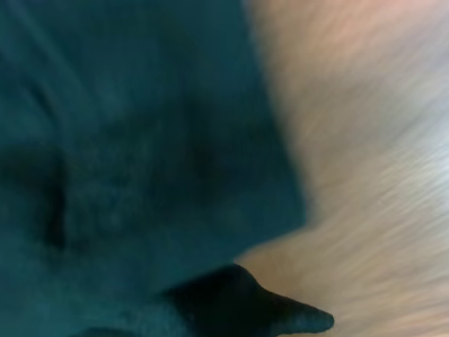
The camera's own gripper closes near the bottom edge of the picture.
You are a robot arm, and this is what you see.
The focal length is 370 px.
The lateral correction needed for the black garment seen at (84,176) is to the left.
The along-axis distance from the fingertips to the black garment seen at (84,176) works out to 4.1 cm.
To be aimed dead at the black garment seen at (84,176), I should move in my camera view up.
